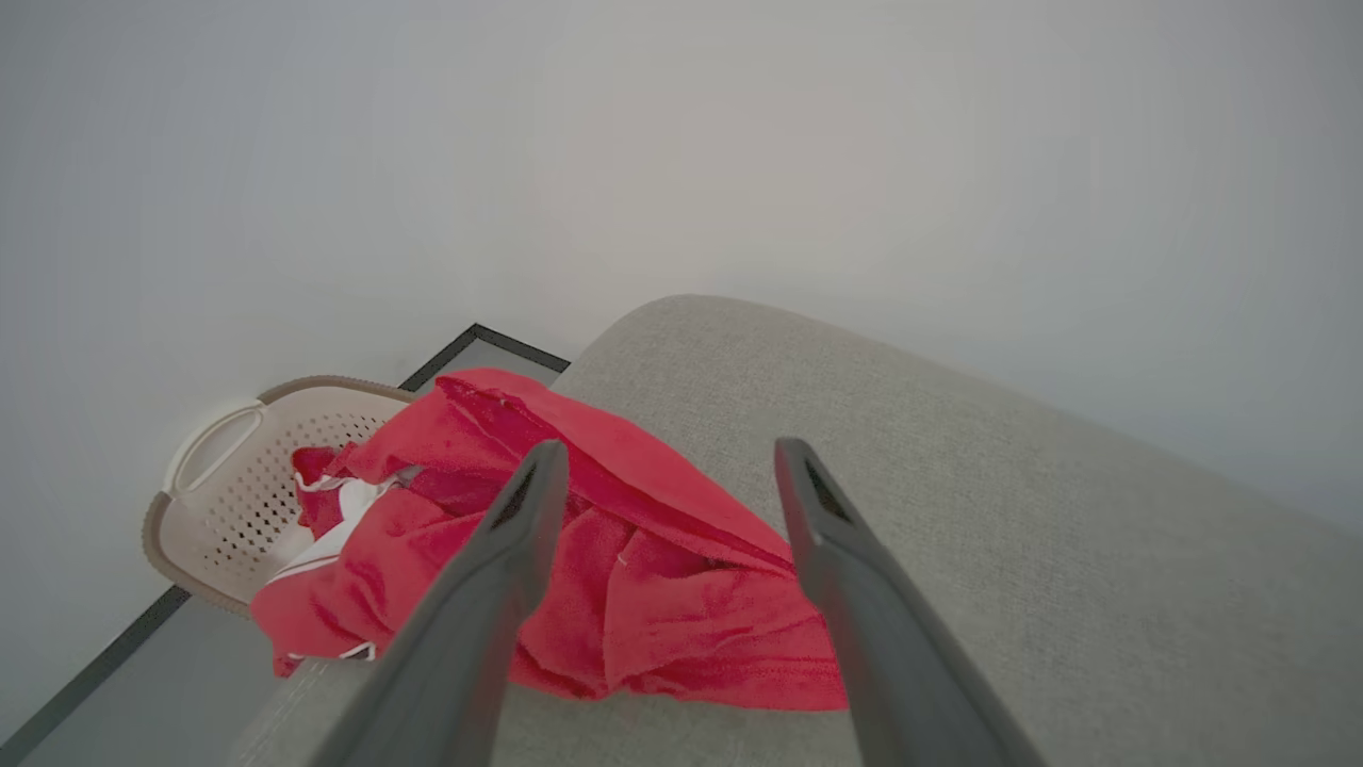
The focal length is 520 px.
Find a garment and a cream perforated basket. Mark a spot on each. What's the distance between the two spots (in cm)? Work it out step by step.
Garment: pixel (674, 616), depth ~ 19.3 cm
Cream perforated basket: pixel (225, 536), depth ~ 49.8 cm
Gap across the image ~ 45.0 cm
Depth gap = 49.8 - 19.3 = 30.5 cm
Straight-line distance = sqrt(gap across the image**2 + depth gap**2) = sqrt(45.0**2 + 30.5**2) = 54.4 cm
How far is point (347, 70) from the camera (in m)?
0.476
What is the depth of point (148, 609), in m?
0.476
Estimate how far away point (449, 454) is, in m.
0.250
